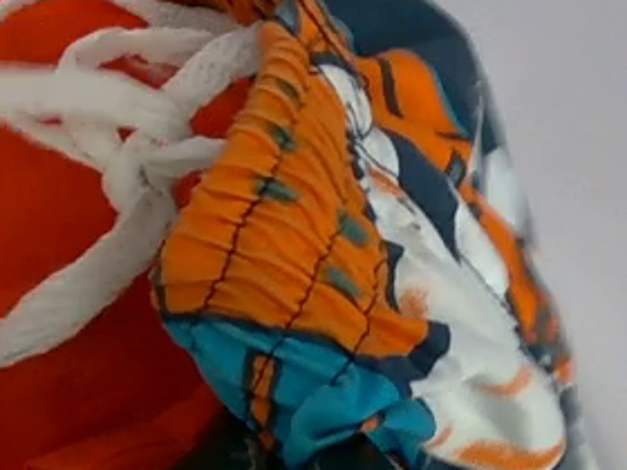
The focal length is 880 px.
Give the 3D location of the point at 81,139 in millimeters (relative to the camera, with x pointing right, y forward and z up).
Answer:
(-36, 137, 15)

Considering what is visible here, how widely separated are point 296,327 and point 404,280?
0.022m

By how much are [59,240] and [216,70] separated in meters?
0.039

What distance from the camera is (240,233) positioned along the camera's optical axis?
10.5 centimetres

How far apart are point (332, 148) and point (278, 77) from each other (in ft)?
0.039

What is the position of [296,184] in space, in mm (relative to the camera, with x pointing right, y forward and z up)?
(-2, 112, 6)

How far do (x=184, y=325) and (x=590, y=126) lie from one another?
0.529 meters

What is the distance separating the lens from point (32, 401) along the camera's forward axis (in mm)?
130

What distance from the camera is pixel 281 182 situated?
111mm

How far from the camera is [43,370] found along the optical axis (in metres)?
0.130

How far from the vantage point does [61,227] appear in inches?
5.77

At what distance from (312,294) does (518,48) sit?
1.733ft

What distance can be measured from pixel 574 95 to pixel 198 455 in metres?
0.530

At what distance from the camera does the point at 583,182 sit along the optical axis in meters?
0.601

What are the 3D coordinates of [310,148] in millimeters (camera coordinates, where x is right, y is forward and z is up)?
(-1, 116, 11)

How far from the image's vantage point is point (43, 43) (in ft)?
0.508

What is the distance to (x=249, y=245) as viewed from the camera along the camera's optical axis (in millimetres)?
105

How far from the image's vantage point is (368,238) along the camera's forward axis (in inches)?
4.66
